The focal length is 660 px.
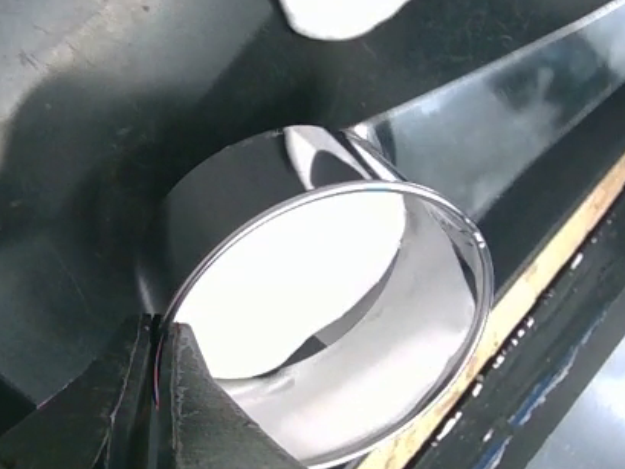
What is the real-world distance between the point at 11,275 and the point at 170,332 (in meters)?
0.056

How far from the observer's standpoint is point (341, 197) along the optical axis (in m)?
0.151

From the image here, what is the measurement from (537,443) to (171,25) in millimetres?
369

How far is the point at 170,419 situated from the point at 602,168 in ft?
0.872

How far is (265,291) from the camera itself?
0.155 metres

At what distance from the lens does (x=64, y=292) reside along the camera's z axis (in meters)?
0.168

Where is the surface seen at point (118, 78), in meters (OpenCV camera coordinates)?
(-0.048, -0.039, 0.157)

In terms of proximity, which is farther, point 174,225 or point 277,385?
point 277,385

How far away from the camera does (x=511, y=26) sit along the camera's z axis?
26.2 centimetres

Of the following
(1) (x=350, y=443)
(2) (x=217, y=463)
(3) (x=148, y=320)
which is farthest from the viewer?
(1) (x=350, y=443)

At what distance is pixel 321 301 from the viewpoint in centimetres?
16.5

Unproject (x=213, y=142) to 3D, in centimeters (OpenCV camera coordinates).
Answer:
(-2.9, -2.6, 18.5)

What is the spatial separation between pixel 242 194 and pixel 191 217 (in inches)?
0.47

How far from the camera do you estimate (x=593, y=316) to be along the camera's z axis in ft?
1.389

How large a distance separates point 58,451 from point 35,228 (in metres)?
0.096

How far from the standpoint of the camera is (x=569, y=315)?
1.323 ft

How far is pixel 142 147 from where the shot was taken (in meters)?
0.169

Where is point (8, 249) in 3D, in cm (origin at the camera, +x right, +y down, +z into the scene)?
(-7.5, 0.4, 15.2)

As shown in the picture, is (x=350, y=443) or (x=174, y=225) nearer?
(x=174, y=225)

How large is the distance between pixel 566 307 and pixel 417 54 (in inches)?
8.64

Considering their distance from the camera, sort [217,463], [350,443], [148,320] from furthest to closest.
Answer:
[350,443] → [148,320] → [217,463]

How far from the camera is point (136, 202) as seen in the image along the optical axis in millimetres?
174

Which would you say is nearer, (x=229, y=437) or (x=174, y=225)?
(x=229, y=437)
